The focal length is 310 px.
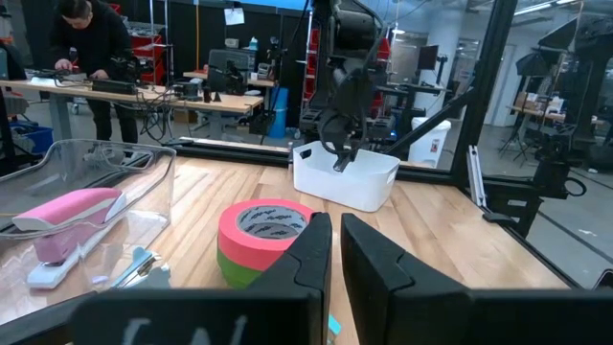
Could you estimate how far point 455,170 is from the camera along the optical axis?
771 mm

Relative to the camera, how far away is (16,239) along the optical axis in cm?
30.1

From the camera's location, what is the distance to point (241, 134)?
7.908 feet

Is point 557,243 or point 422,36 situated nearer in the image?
point 557,243

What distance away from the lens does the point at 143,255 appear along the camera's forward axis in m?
0.344

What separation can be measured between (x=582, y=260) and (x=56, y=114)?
4.275 meters

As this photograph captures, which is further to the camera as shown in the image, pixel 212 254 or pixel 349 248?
pixel 212 254

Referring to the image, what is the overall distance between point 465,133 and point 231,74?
7.638 ft

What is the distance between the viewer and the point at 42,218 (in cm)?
29.2

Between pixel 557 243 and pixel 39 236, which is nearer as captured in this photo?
pixel 39 236

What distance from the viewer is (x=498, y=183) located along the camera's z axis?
774 millimetres

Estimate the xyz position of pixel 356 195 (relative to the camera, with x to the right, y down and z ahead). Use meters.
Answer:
(0.088, 0.038, 0.575)

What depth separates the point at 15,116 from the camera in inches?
116.03

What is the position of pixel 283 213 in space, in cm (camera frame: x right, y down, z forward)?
(-3.1, 4.7, 38.7)

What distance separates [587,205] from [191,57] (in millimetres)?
5893

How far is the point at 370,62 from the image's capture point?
48.2cm

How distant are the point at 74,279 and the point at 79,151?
20.6 cm
